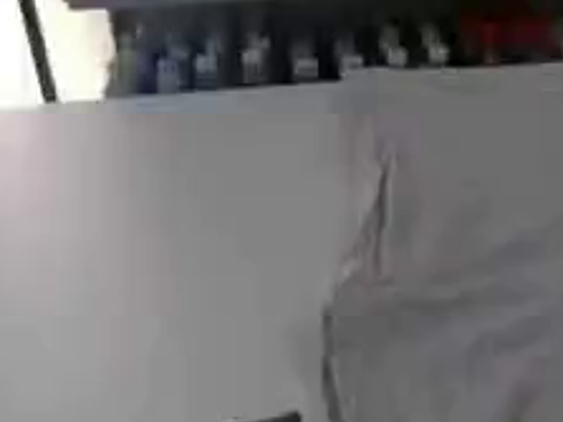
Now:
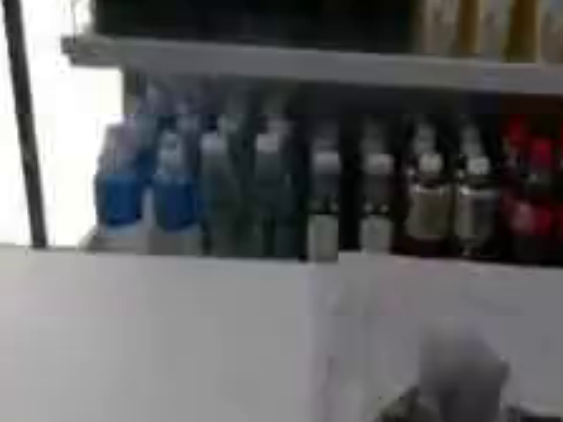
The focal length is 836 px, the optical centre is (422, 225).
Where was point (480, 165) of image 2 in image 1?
[441, 54]
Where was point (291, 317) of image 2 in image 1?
[303, 108]
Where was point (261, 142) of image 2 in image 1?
[245, 57]
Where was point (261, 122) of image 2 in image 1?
[243, 41]
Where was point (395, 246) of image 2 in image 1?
hidden
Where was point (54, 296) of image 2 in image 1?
[142, 116]
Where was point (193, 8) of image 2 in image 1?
out of view
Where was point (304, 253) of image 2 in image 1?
hidden
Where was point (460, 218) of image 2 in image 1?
hidden
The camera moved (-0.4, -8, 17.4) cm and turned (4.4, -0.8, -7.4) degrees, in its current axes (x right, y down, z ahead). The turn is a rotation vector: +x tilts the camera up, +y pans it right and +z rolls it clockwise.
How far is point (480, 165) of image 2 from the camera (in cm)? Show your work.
Match in image 1: (441, 54)
Lens distortion: small
With the camera's turn undone = (441, 54) rotated by (-4.4, 0.8, 7.4) degrees = (470, 124)
Disparity in y = 124 − 165 = -41 px
Pixels from centre = 124 − 225 = -101 px
Depth = (focal length × move down − pixels from centre × move ahead) / disparity = (836 × (-8) − (-101) × 17.4) / (-41) = (-6688 − (-1757.4)) / (-41) = -4930.6 / (-41) = 120.3 cm
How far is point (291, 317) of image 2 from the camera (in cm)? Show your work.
Match in image 1: (303, 108)
Lens distortion: small
With the camera's turn undone = (303, 108) rotated by (-4.4, 0.8, 7.4) degrees = (328, 159)
Disparity in y = 159 − 317 = -158 px
Pixels from centre = 159 − 225 = -66 px
Depth = (focal length × move down − pixels from centre × move ahead) / disparity = (836 × (-8) − (-66) × 17.4) / (-158) = (-6688 − (-1148.4)) / (-158) = -5539.6 / (-158) = 35.1 cm
